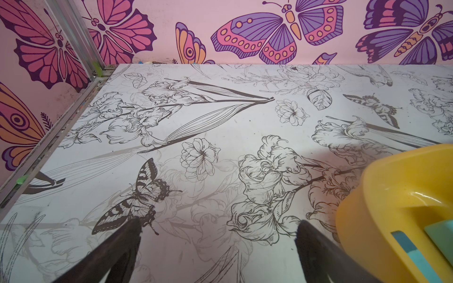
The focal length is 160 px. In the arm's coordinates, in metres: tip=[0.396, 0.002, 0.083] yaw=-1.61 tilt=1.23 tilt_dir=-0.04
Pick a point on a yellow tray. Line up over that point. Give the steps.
Yellow tray: pixel (401, 197)
Spot straight below the gripper: (221, 255)
Gap right in the image: about 0.207 m
Gap up in the image: about 0.051 m
Image right, in the arm's axes = (cos(yaw), sin(yaw)) = (cos(-1.61), sin(-1.61)) = (-0.039, -0.999)
Image up, in the arm's axes = (-sin(yaw), cos(yaw)) = (0.999, -0.039)
Move = gap right * image right + gap up * image up = 0.207 * (-0.039, -0.999) + 0.051 * (0.999, -0.039) = (0.043, -0.209) m
New position = tip + move = (0.396, 0.002) + (0.043, -0.209) = (0.439, -0.207) m
Length of the move = sqrt(0.043^2 + (-0.209)^2) = 0.213 m
Lined up already (within 0.02 m)? 0.213 >= 0.02, so no
